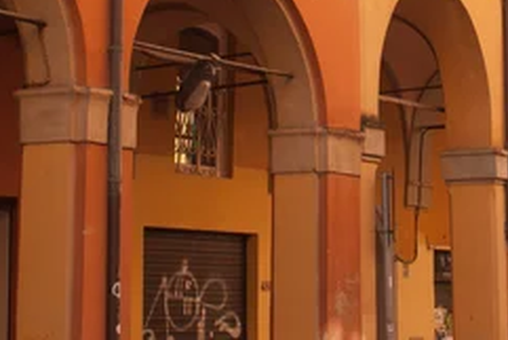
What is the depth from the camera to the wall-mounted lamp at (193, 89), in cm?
1141.4
